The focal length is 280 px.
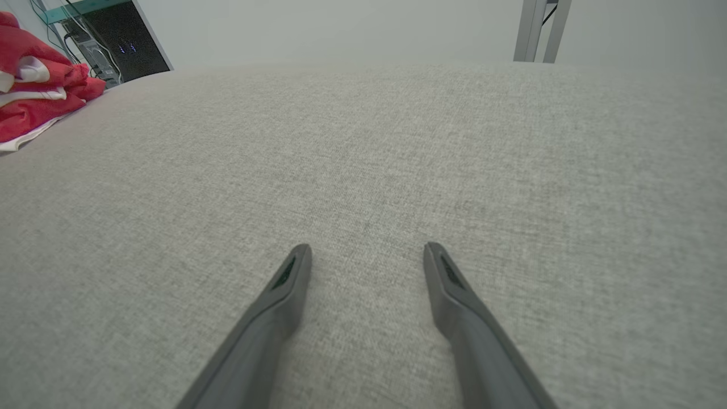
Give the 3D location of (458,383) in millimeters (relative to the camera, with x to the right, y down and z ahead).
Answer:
(24, 40, 70)

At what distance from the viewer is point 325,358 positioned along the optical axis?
0.08 m

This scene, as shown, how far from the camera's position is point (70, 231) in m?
0.14

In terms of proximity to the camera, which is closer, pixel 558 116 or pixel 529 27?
pixel 558 116

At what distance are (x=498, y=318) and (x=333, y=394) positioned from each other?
0.05 metres

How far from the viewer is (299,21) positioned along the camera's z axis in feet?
1.94

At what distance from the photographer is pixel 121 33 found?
1240mm

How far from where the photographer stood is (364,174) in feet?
0.43

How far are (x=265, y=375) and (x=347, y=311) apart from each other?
0.03 meters

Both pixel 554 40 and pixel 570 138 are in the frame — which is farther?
pixel 554 40

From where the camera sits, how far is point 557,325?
7.5 centimetres

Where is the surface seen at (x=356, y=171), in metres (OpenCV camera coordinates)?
(-0.003, -0.026, 0.135)

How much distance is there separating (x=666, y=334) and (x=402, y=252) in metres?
0.07

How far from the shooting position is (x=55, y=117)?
1.018 feet

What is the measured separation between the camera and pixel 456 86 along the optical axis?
0.631 feet

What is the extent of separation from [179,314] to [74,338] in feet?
0.14

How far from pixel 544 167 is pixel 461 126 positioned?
0.05 metres

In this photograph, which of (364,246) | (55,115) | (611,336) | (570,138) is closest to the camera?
(611,336)

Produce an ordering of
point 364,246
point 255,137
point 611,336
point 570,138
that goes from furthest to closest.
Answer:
1. point 255,137
2. point 570,138
3. point 364,246
4. point 611,336

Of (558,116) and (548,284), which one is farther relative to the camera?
(558,116)

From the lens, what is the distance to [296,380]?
0.08m

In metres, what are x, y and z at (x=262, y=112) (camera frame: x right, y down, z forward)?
(-0.074, -0.083, 0.204)

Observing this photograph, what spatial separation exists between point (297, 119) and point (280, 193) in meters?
0.08
